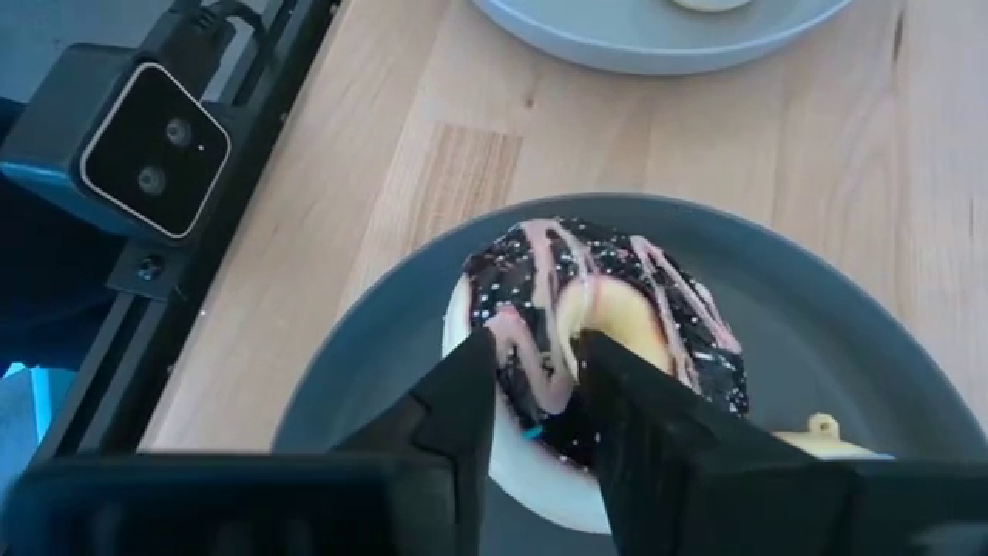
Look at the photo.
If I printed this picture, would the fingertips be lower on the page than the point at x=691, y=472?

No.

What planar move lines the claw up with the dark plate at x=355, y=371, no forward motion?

5.2cm left, 2.4cm down.

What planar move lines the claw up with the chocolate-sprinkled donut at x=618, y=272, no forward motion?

1.9cm right, 1.4cm up.

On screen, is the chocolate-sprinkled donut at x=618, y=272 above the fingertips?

Yes.

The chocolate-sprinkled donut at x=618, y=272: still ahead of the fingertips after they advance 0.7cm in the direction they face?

Yes.

